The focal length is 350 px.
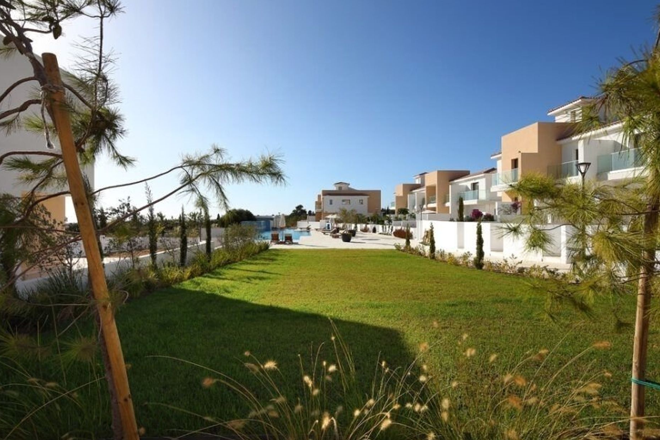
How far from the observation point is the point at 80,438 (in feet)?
7.01

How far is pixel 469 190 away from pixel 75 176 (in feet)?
102

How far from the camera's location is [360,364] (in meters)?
3.82

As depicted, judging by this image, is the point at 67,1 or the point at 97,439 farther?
the point at 97,439

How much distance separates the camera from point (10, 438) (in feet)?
7.14

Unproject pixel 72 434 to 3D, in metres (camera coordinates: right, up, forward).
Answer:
(-1.66, -1.39, 2.29)

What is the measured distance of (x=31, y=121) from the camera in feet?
6.73

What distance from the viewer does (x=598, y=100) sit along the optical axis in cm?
189

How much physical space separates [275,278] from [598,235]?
9.48 m

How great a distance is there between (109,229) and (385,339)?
3.66 m

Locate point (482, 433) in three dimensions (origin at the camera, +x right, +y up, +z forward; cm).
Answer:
(84, -118, 195)

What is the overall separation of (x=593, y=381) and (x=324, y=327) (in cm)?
319

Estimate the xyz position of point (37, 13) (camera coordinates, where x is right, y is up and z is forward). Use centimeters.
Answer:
(-141, 100, 169)

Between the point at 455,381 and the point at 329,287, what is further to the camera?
the point at 329,287

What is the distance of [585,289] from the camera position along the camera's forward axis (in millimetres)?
1981

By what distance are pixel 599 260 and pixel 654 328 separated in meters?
0.41

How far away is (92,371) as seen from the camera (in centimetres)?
358

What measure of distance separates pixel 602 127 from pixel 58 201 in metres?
15.1

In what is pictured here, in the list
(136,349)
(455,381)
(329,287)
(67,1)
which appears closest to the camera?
(67,1)

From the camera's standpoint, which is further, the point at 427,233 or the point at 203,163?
the point at 427,233

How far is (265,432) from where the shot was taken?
1.96 meters

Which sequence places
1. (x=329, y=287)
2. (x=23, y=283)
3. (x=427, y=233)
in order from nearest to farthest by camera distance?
1. (x=23, y=283)
2. (x=329, y=287)
3. (x=427, y=233)

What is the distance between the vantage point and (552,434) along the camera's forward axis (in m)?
2.08
